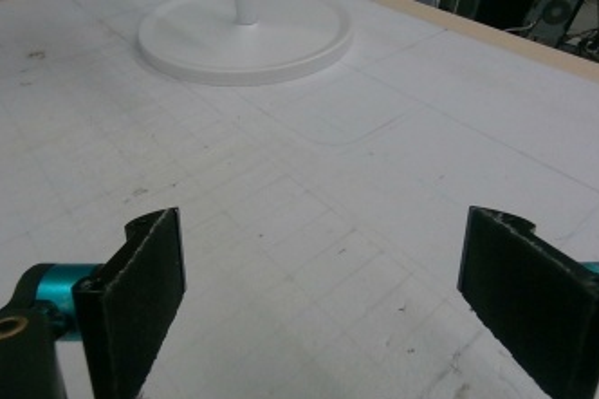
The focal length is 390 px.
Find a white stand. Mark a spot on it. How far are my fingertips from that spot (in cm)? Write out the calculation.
Where the fingertips would meet: pixel (311, 239), depth ≈ 11.2 cm
White stand: pixel (221, 42), depth ≈ 35.6 cm
Ahead = object depth − fingertip depth = 35.6 − 11.2 = 24.4 cm
Right of the fingertips ≈ -6.3 cm
Down from the fingertips ≈ -16.5 cm
Straight-line distance = √(ahead² + right² + down²) = √(24.4² + (-6.3)² + (-16.5)²) = 30.1 cm
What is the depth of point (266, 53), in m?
0.338
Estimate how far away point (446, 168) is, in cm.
24.6
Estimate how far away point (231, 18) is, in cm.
39.5
